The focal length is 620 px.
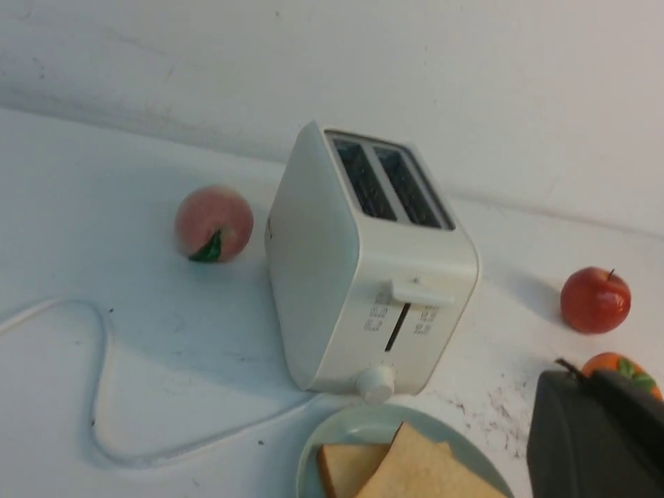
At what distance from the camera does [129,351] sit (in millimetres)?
506

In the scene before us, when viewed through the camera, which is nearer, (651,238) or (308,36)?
(308,36)

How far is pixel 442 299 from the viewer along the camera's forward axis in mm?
483

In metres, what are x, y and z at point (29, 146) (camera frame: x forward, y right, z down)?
(0.680, -0.325, -0.110)

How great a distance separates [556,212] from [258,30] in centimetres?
59.3

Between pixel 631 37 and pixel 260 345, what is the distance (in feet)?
2.247

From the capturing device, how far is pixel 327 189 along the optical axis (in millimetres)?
517

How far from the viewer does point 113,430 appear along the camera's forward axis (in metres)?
0.444

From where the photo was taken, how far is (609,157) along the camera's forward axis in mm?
1007

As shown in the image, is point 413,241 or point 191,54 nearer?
point 413,241

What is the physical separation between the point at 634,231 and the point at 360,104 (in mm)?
599

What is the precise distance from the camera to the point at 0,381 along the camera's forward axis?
44.3 cm

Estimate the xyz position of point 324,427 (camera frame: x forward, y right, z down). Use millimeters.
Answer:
(500, -6, 143)

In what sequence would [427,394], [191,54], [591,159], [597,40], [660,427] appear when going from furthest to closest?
[591,159], [597,40], [191,54], [427,394], [660,427]

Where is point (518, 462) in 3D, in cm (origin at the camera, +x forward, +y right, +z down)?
(57.2, 17.1, 19.6)

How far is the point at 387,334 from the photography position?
0.503 meters

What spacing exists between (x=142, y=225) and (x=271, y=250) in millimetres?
136

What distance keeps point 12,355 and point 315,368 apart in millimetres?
226

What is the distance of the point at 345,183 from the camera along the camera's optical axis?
0.502 metres

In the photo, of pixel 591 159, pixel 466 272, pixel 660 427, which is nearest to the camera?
pixel 660 427

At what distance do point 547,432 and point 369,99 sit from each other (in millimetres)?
783

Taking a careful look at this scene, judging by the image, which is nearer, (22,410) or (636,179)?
(22,410)

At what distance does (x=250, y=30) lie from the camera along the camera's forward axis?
76.0 centimetres
